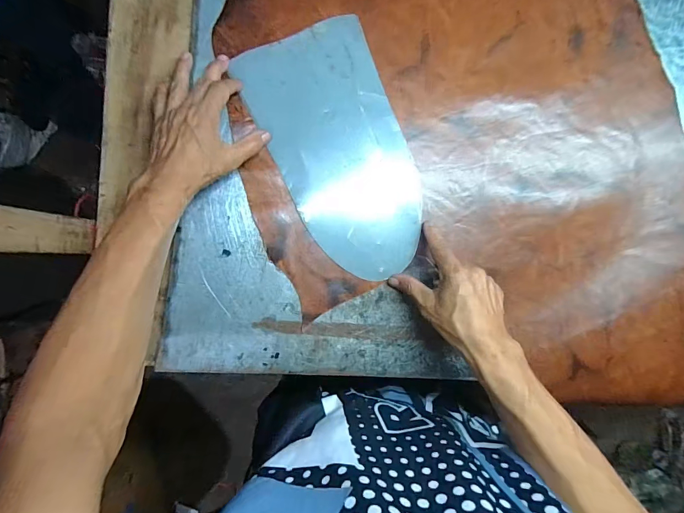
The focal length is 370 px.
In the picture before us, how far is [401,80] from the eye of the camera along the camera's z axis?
0.46 metres

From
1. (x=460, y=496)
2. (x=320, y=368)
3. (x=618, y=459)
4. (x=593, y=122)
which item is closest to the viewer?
(x=460, y=496)

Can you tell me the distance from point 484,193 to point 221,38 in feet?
1.19

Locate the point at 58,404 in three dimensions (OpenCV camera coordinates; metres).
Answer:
(-0.189, 0.099, 0.251)

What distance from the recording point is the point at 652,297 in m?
0.47

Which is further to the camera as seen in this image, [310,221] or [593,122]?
[593,122]

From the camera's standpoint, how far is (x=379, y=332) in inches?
17.73

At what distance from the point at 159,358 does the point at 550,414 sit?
0.40m

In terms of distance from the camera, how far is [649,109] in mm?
493

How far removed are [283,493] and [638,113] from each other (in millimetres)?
609

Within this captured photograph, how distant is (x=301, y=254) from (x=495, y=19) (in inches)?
15.30

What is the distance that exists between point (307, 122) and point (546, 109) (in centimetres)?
30.6

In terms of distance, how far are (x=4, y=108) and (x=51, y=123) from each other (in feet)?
0.42

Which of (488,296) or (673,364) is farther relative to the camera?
(673,364)

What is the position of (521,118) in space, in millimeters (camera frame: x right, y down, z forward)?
(228, -175, 473)

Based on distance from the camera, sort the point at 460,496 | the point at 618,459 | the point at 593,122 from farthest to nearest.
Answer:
the point at 618,459 > the point at 593,122 > the point at 460,496

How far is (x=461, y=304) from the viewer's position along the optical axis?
1.243 ft

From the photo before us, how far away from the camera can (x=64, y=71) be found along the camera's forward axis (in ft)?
4.07

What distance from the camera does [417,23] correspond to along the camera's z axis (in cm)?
46.4

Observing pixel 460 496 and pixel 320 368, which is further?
pixel 320 368

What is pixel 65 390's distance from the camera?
25.7 cm

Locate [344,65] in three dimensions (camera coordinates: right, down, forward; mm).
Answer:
(3, -230, 453)

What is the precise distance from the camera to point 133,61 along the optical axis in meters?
0.42
